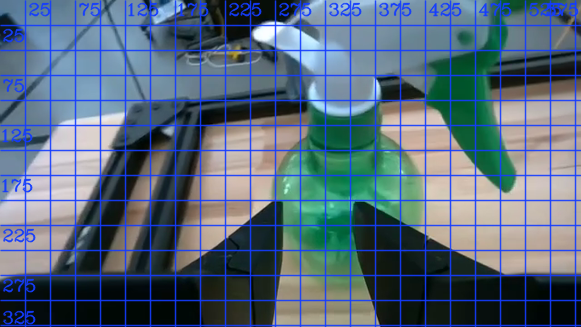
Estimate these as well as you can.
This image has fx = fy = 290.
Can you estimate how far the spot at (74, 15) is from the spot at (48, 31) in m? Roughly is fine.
0.30m
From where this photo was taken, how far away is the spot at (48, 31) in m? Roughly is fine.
2.75m
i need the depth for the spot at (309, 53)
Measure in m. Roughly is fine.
0.10m
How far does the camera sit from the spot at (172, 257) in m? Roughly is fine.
0.21m
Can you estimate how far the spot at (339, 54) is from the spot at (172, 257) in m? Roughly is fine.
0.19m
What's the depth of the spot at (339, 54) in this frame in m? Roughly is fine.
0.09m
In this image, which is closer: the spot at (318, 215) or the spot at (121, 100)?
the spot at (318, 215)
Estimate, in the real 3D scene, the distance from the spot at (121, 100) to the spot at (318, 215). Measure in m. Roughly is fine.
2.11m
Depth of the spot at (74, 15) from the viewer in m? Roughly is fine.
2.90m
